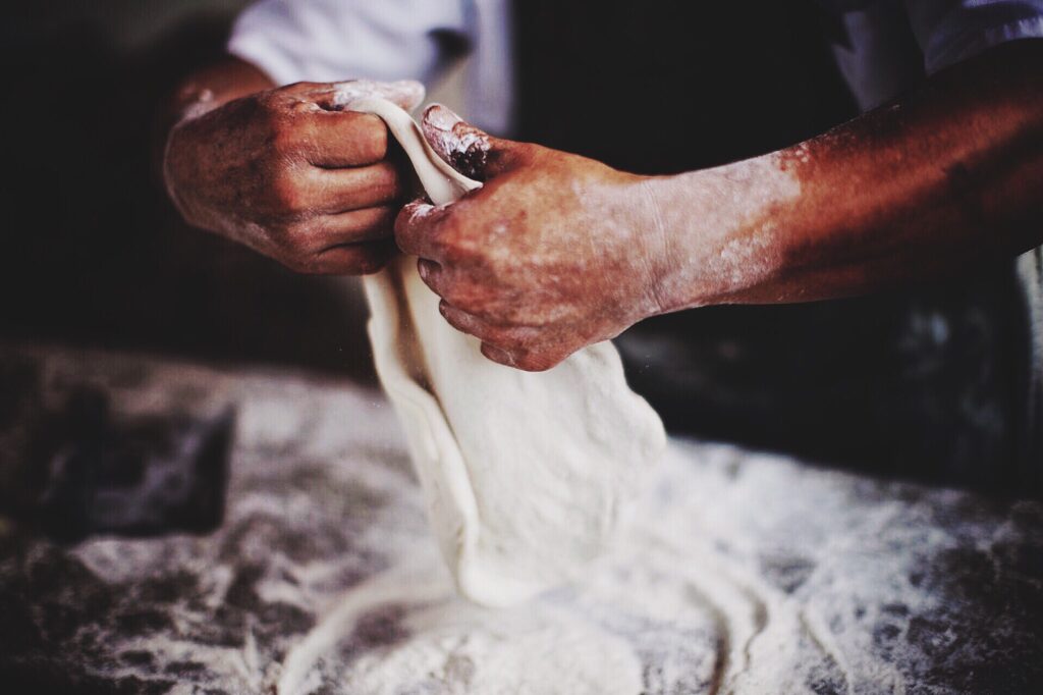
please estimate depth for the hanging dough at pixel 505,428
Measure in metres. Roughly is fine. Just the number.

0.36

